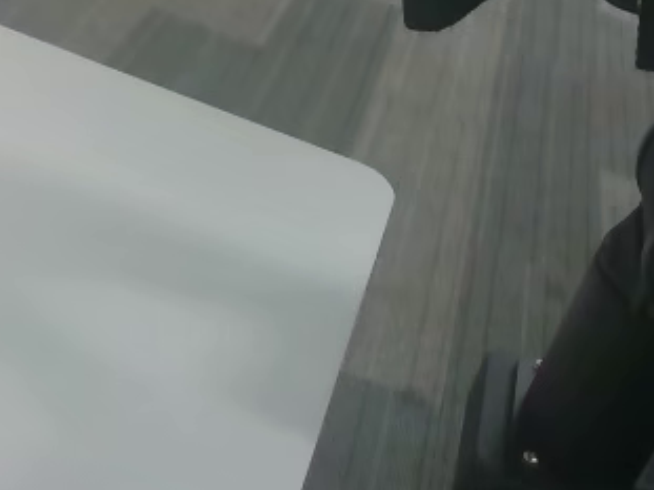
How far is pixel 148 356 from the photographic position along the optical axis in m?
0.51

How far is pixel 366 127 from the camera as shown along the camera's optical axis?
2088 millimetres

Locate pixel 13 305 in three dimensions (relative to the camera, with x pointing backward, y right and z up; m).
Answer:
(-0.511, -0.127, -0.025)

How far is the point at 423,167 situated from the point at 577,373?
152.4 centimetres

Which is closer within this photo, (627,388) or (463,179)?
(627,388)

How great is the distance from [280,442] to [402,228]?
1395 millimetres

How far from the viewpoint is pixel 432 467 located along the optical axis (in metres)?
1.52

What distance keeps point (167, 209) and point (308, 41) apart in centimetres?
170.6

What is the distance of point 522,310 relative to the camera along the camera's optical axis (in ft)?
6.00

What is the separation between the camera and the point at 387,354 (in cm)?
165.3

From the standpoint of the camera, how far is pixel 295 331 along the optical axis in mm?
550

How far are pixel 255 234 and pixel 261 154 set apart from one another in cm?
6.5

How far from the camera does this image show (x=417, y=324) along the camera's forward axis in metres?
1.72

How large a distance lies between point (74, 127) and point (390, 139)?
4.856ft

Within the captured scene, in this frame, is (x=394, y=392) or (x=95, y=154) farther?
(x=394, y=392)

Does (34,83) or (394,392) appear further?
(394,392)

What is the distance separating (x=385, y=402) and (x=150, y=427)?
43.78 inches

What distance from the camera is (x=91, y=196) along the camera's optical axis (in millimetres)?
579

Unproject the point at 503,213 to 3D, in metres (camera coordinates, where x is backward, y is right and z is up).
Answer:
(-2.010, 0.273, 0.048)

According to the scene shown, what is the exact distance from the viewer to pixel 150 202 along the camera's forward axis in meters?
0.59

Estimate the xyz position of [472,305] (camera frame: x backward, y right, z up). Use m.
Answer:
(-1.792, 0.201, -0.085)
